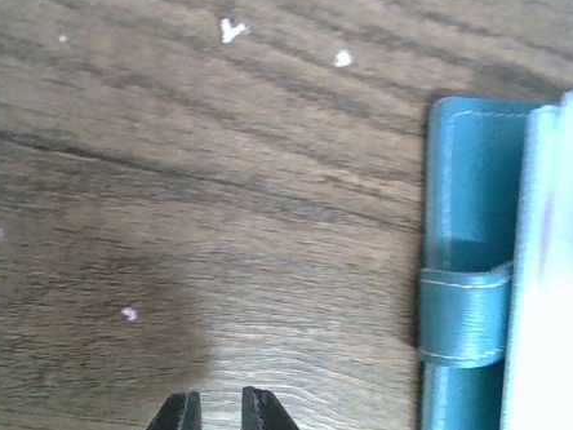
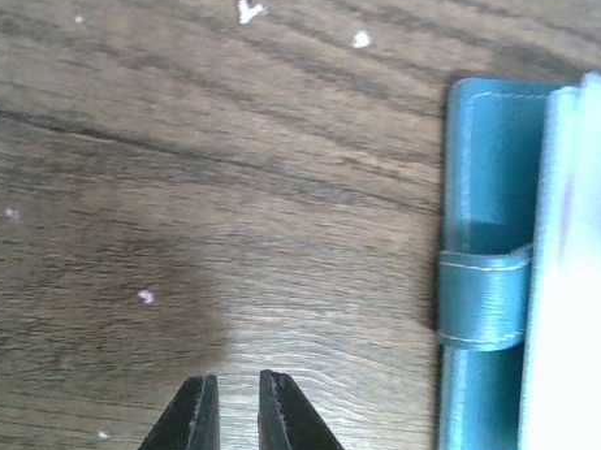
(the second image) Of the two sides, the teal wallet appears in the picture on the right.
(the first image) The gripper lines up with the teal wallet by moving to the right.
